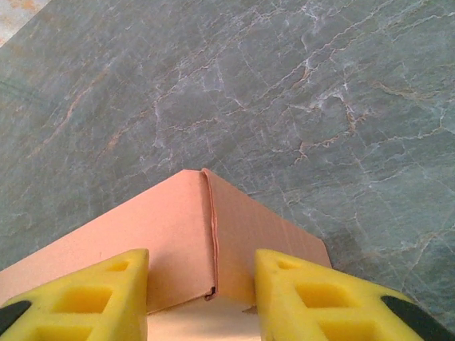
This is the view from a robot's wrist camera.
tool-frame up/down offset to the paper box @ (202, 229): up by 0.010 meters
